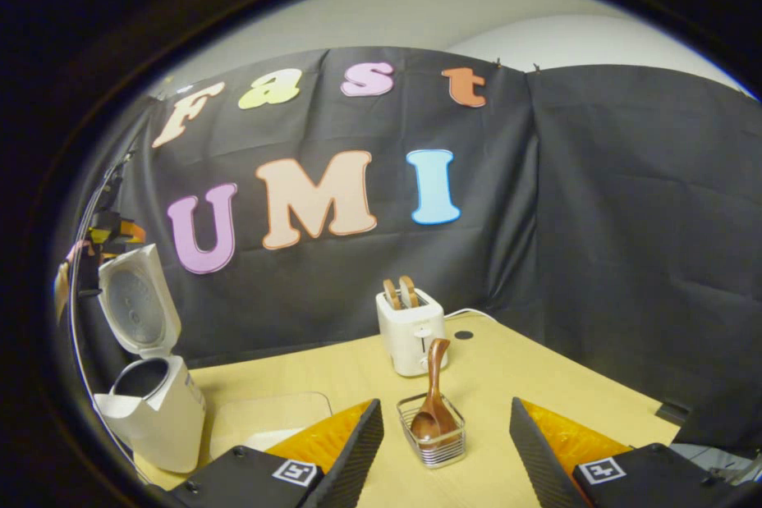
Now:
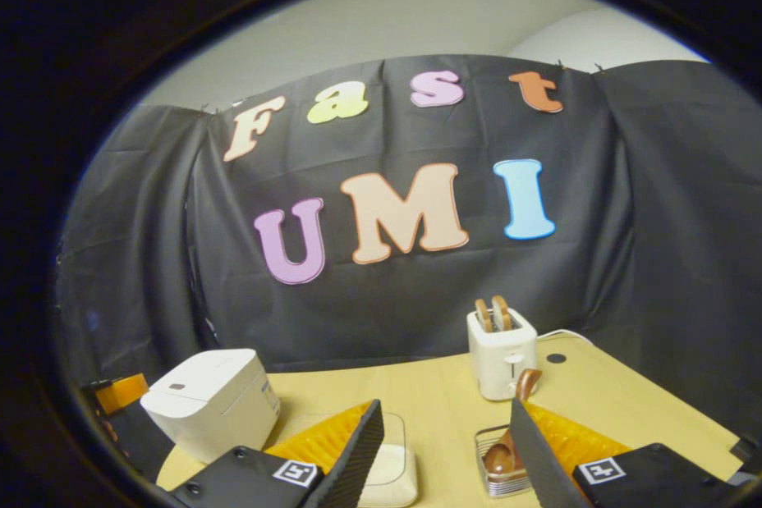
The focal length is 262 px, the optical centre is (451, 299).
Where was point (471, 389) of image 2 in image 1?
[386, 368]
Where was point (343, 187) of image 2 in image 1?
[258, 172]
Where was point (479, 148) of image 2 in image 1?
[395, 138]
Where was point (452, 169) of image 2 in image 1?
[366, 156]
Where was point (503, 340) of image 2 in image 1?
[412, 317]
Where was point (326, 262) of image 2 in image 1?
[235, 249]
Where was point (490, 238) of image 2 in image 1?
[397, 223]
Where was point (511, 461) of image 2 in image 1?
[437, 428]
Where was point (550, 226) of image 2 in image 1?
[455, 212]
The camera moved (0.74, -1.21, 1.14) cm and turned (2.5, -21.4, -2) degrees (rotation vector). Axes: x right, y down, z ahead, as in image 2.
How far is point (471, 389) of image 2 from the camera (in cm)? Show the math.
Match in image 1: (386, 368)
Lens distortion: too large to triangulate
Depth ≈ 27.1 cm
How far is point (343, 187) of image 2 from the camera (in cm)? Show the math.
Match in image 1: (258, 172)
Lens distortion: too large to triangulate
Depth ≈ 32.3 cm
